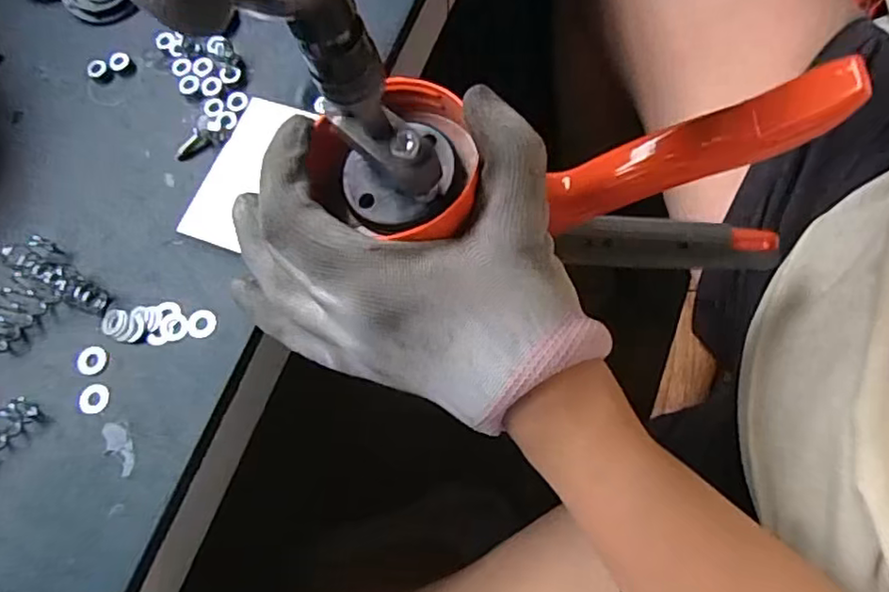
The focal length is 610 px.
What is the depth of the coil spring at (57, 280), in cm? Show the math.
Opposite edges: (8, 246), (107, 311)
Real span: about 5.2 cm
Span in the image = sqrt((107 - 8)^2 + (311 - 246)^2) = 118 px
Distance = focal length * real span / span in the image = 610 * 5.2 / 118 = 26.9 cm
